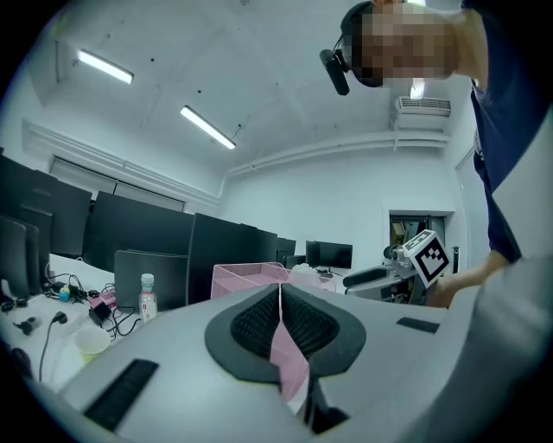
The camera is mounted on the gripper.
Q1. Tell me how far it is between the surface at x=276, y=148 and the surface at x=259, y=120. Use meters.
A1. 0.86 metres

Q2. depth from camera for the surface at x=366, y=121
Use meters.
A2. 1.80 metres

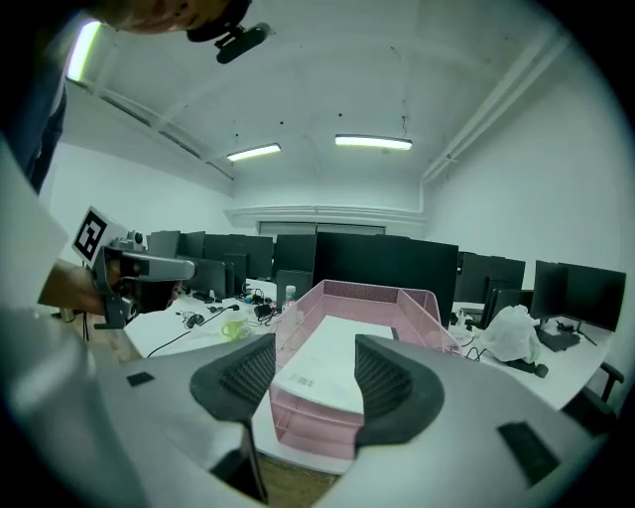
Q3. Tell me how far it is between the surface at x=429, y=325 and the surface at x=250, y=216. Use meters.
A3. 4.45 metres

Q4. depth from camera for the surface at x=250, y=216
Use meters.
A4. 3.92 metres

